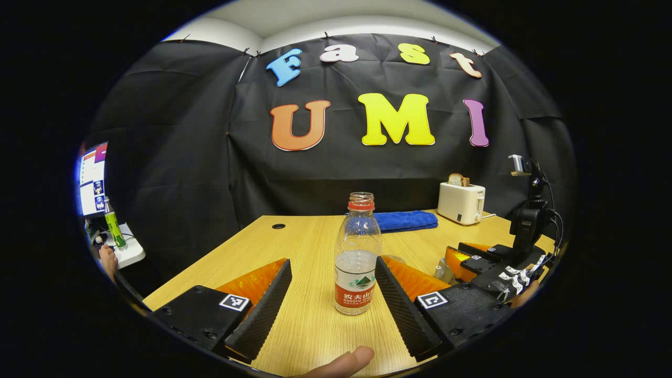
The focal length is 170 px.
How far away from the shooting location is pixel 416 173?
2.125ft

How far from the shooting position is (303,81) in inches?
26.02

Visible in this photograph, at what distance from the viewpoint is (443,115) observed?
58.6 cm

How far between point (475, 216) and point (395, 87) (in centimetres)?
70.4

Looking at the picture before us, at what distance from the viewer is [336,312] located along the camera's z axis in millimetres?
198

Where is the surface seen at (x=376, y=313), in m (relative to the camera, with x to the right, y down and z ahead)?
(0.063, 0.208, 0.188)

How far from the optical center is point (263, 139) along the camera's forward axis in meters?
0.716

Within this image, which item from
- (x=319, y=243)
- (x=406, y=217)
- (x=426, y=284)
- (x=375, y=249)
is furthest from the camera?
(x=406, y=217)

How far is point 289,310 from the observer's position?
7.77 inches

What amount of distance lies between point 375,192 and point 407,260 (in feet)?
1.278

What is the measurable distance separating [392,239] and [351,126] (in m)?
0.523

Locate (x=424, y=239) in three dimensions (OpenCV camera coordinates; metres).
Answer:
(0.262, 0.154, 0.421)

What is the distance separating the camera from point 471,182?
2.048 ft

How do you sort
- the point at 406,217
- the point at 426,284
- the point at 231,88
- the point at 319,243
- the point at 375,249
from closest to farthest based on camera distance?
the point at 426,284, the point at 375,249, the point at 319,243, the point at 406,217, the point at 231,88

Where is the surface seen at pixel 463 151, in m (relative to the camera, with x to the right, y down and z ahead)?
(0.609, -0.223, 0.603)

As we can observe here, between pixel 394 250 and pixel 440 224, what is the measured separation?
0.267m

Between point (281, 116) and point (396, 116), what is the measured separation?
525 millimetres

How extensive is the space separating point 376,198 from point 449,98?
2.261 feet

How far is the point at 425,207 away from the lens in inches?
27.14

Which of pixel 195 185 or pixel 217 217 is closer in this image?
pixel 195 185

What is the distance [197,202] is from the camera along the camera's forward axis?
0.569 meters

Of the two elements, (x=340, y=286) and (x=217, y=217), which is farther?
(x=217, y=217)

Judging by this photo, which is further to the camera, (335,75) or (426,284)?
(335,75)
